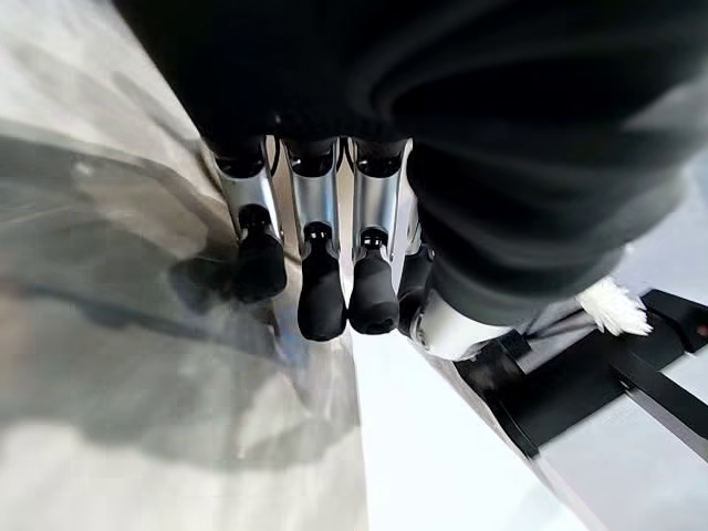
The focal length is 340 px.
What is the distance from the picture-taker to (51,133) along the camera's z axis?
0.260ft

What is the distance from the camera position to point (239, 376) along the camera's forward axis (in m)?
0.09

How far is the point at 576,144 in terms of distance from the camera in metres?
0.05

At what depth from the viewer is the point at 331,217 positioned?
0.13 m

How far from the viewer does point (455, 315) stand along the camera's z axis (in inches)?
3.77

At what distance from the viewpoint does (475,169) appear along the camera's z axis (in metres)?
0.06

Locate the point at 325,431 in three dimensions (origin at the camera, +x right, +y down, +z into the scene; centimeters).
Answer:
(-1.2, 5.1, 12.2)

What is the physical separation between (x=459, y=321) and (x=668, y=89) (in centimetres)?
6.5

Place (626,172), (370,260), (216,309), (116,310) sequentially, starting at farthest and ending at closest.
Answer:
1. (370,260)
2. (216,309)
3. (116,310)
4. (626,172)

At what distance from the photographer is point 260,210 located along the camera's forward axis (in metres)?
0.12

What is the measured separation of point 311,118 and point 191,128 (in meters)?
0.11

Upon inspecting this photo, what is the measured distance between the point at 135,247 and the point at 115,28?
0.319 feet

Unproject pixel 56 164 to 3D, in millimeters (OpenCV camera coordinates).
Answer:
(-66, -27, 76)

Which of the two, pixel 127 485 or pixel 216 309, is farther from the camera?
pixel 216 309

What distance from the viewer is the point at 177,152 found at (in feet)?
0.42

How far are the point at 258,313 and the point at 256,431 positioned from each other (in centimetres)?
4.4

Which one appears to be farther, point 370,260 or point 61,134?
point 370,260

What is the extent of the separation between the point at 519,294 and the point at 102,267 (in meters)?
0.09

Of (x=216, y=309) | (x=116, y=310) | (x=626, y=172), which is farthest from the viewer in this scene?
(x=216, y=309)

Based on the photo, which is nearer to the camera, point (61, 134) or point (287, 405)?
point (61, 134)

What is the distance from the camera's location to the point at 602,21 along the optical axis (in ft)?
0.12

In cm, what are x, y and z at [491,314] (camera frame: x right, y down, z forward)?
(3.3, 0.7, 8.8)

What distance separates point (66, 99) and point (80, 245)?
0.05 m
